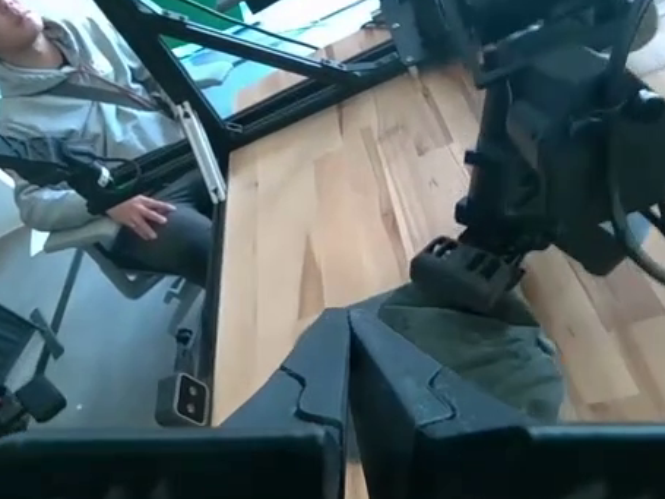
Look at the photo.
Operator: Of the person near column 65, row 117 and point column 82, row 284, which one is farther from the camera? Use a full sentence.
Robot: In terms of distance to the camera, between point column 82, row 284 and the person near column 65, row 117 the larger belongs to point column 82, row 284.
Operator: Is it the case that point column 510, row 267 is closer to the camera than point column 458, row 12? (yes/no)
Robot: No.
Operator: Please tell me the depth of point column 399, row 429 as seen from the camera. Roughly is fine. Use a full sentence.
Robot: From the viewpoint of this photo, point column 399, row 429 is 7 cm away.
